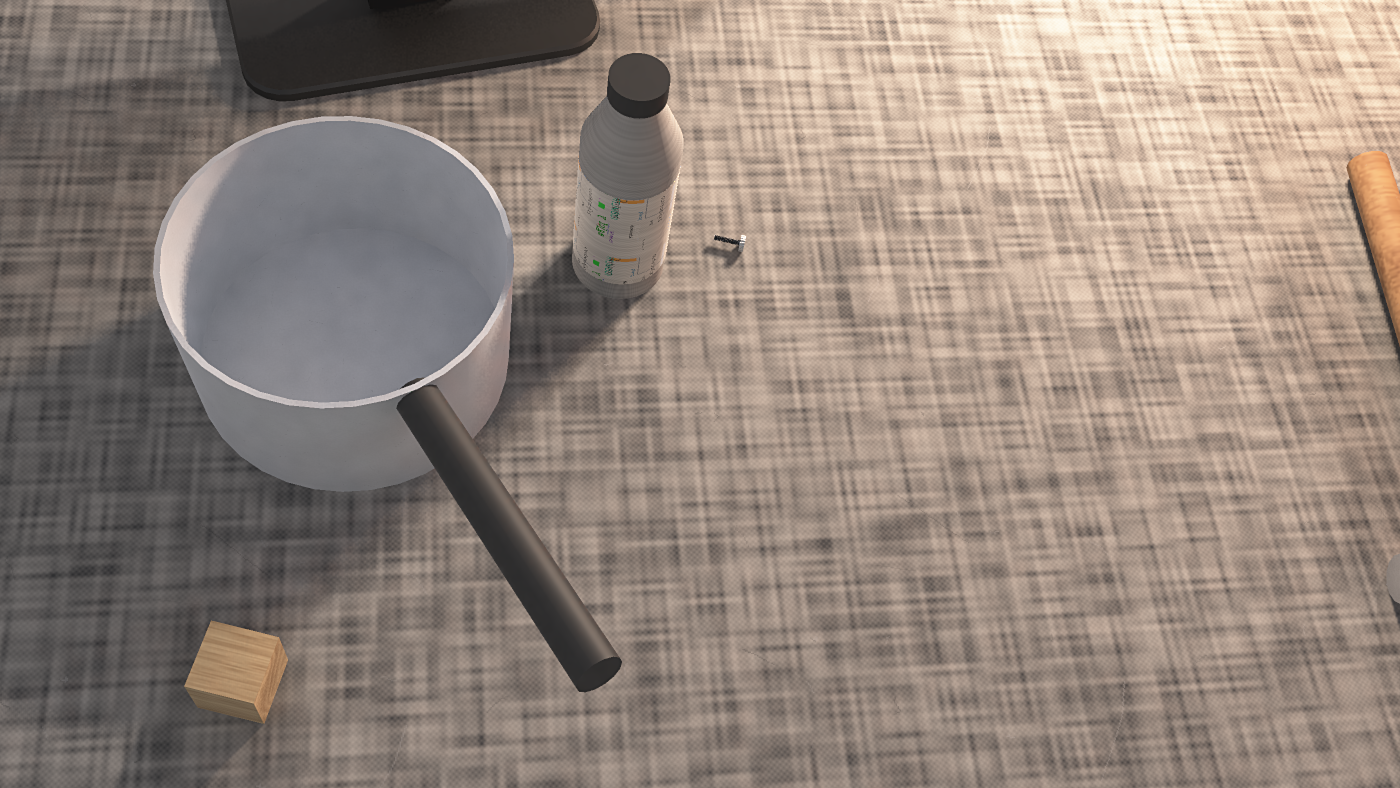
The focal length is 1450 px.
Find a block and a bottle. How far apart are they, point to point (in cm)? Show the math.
Block: pixel (237, 672), depth ≈ 66.1 cm
Bottle: pixel (627, 181), depth ≈ 72.6 cm
Difference in the image plane ≈ 29.1 cm
Depth difference = 72.6 - 66.1 = 6.5 cm
Straight-line distance = √(difference in the image plane² + depth difference²) = √(29.1² + 6.5²) = 29.8 cm
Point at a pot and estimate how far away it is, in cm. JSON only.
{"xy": [359, 313], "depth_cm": 79.2}
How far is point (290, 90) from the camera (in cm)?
85.3
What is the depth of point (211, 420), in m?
0.75
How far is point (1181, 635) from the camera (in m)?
0.76
